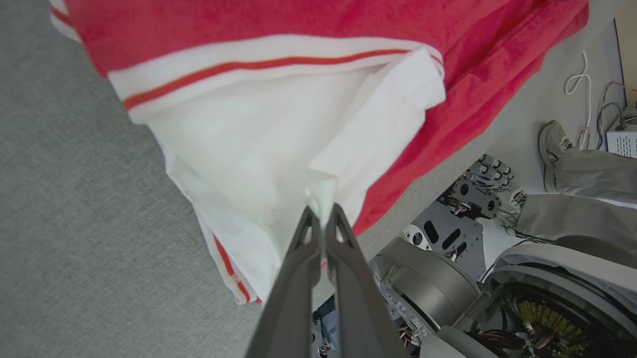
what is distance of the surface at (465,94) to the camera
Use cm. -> 18.5 cm
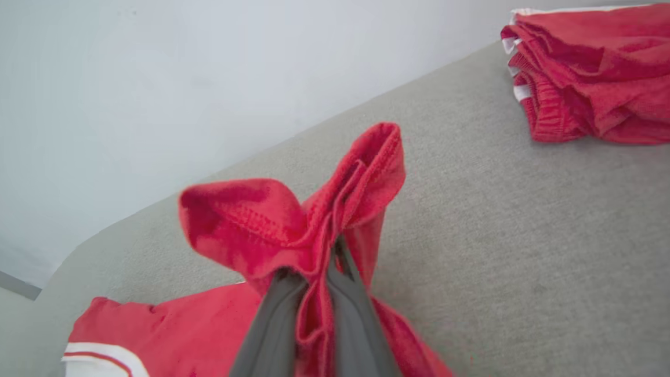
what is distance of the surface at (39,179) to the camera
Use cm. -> 75.1 cm
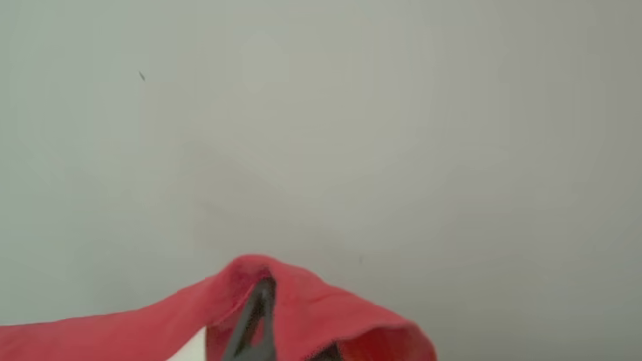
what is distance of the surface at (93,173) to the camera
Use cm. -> 50.4 cm
